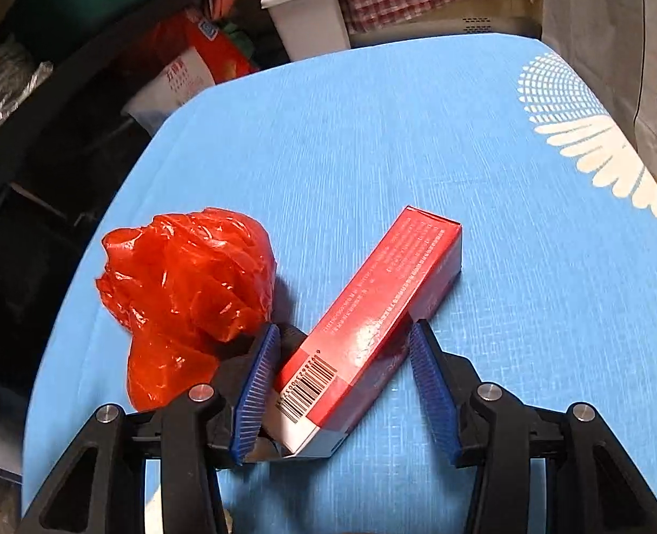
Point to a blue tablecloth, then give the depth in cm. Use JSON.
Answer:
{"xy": [452, 122], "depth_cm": 20.7}

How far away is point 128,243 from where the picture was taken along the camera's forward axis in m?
0.114

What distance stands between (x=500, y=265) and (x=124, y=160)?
0.522 metres

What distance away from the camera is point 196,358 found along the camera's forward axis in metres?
0.106

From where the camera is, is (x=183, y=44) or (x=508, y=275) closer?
(x=508, y=275)

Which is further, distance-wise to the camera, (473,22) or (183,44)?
(473,22)

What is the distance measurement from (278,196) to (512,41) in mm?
303

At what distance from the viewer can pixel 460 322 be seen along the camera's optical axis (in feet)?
0.452

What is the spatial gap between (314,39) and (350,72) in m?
0.621

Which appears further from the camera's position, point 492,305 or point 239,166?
point 239,166

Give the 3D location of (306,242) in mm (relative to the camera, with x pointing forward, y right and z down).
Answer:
(187, -12, -14)

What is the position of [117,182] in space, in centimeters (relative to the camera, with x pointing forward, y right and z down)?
(43.6, -33.6, -12.7)

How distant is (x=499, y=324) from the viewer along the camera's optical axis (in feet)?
0.430

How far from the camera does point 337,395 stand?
105 millimetres

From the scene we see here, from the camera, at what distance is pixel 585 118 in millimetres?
171

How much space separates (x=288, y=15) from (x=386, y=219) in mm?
794

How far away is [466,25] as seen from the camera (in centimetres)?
84.2

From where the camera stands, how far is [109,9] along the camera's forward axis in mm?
286
